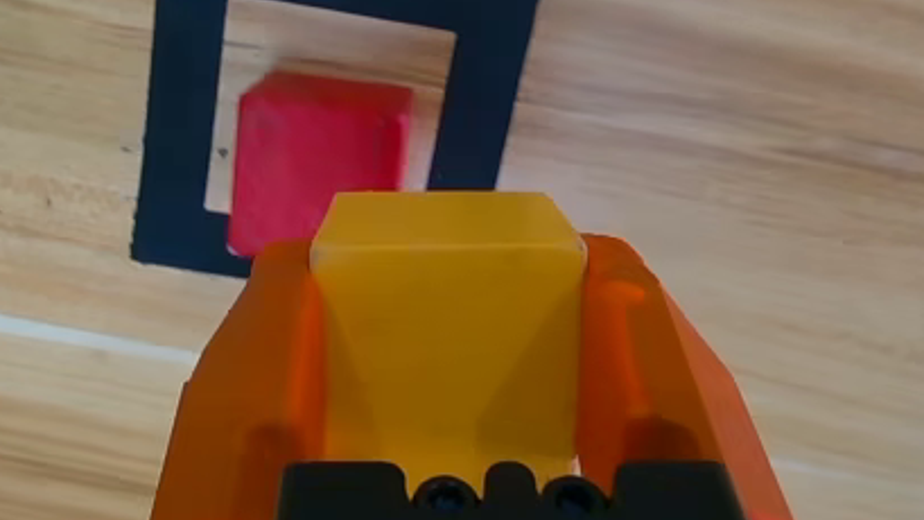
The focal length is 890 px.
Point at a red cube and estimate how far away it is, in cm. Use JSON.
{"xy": [321, 139], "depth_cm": 21.1}
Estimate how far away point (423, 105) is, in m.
0.247
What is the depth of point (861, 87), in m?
0.239
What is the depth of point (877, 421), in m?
0.271
